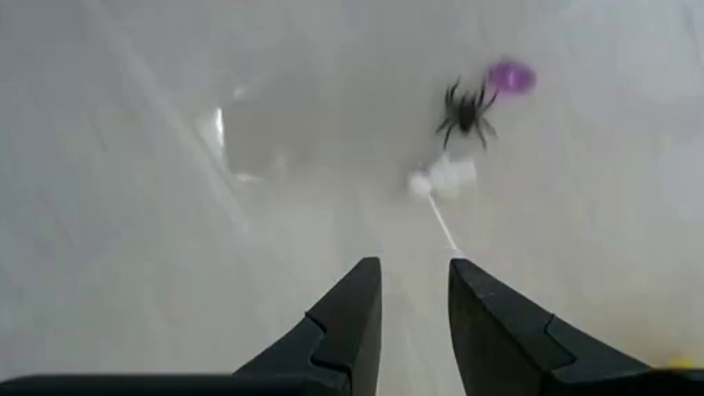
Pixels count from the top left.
Q1. From the camera, how far is the surface at column 393, row 133? [cm] No need to be exact. Write numbers in words.
A1. twenty-two centimetres

Q2. Work out how far the black spider @ column 467, row 108 is from the surface at column 340, row 43. [cm] No need to be exact. Write numbers in words.
A2. seven centimetres

Q3. What distance is there between the surface at column 393, row 133 and the surface at column 567, row 288? [cm] No need to be exact. Write numbers in words.
A3. thirteen centimetres

Q4. Quick check: how far is the surface at column 326, row 6 from the surface at column 186, row 307? [cm] No need to be exact. Write numbers in words.
A4. sixteen centimetres

Q5. What is the depth value of the surface at column 185, row 278? [cm] No need to be exact. Write numbers in words.
A5. twenty-three centimetres

